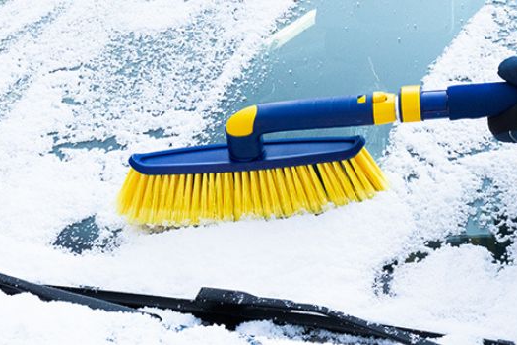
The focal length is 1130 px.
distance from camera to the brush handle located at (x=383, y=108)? around 1029 mm
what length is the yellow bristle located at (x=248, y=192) around 254 mm
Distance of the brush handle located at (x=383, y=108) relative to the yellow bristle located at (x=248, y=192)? around 156 mm
